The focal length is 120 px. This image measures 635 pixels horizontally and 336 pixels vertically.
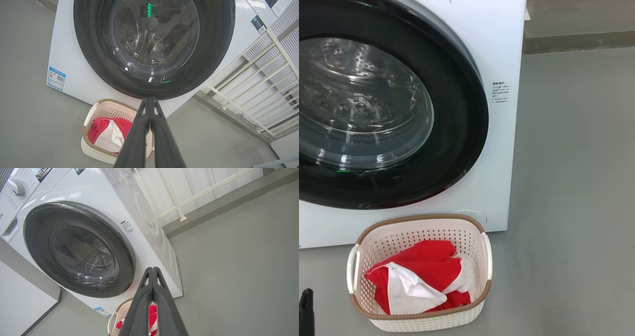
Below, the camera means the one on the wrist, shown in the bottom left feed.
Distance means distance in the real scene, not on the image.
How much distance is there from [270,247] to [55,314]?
212.2 cm

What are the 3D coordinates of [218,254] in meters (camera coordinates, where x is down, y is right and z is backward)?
(0.019, 0.432, -0.698)

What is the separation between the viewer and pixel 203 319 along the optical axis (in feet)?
1.540

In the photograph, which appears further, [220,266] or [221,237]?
[221,237]

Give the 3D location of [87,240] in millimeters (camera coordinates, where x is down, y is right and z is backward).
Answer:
(-49, -269, -499)

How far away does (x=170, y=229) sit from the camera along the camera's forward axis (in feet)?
3.878

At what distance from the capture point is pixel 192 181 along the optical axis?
1.044 metres

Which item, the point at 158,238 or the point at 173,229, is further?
the point at 173,229

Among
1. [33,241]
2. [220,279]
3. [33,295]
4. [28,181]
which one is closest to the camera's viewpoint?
[28,181]

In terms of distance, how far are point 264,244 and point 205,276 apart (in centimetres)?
34.3

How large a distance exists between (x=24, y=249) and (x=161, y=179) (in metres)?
1.121

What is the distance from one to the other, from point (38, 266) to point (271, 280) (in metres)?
1.020

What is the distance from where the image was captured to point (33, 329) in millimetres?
1404

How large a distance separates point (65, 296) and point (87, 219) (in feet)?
5.735

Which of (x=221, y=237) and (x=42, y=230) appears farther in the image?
(x=221, y=237)

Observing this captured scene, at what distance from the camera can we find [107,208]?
385mm

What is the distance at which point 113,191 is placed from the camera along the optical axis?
1.167 feet

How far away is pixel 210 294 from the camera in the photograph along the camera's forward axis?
536 mm

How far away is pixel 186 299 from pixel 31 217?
28.54 inches

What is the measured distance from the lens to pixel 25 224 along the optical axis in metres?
0.386

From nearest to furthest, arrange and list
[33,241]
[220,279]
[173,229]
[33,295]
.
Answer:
[33,241]
[220,279]
[173,229]
[33,295]

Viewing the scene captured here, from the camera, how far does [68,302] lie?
140.5 cm

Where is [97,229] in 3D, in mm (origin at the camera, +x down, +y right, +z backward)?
(-72, -171, -380)
